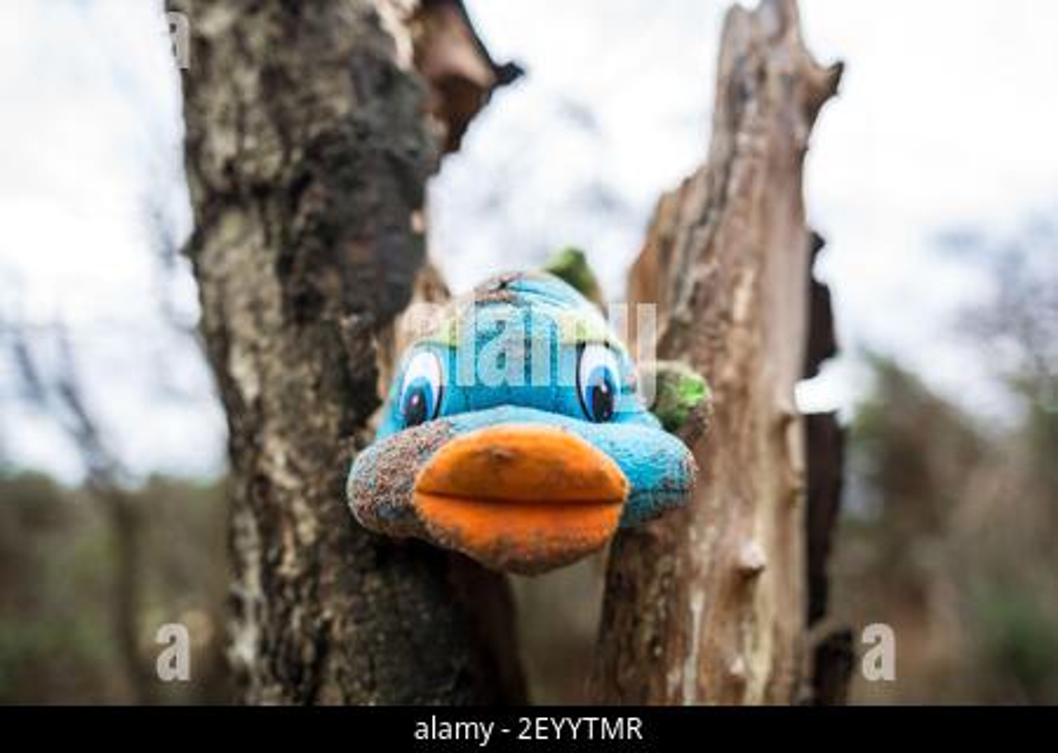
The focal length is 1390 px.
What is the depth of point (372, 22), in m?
0.85
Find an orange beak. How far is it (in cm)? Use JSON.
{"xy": [520, 497], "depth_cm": 53.6}
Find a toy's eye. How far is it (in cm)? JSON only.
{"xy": [598, 382], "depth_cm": 60.1}
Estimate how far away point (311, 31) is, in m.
0.84
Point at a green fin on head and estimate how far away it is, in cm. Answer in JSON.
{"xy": [678, 398], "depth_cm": 67.3}
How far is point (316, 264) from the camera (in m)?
0.79
